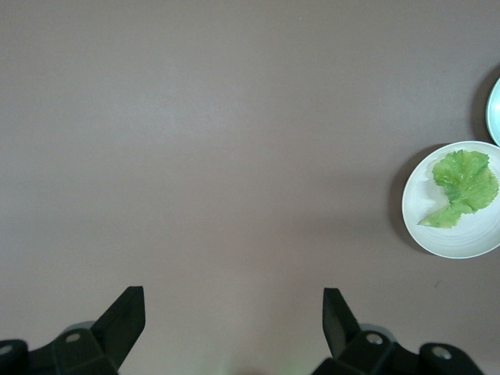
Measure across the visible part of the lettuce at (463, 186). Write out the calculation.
Actual size ≈ 14.3 cm
Opposite edges: (455, 225), (471, 151)
Size in pixels = √((471 - 455)² + (225 - 151)²) = 76 px
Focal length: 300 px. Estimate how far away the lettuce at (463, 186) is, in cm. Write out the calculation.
Distance from the camera = focal length × actual size / size in pixels = 300 × 14.3 / 76 = 56.4 cm
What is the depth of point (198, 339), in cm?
67.5
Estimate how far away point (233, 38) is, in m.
0.567
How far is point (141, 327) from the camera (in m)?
0.148
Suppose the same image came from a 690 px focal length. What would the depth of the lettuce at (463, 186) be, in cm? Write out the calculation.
Distance from the camera = focal length × actual size / size in pixels = 690 × 14.3 / 76 = 129.8 cm
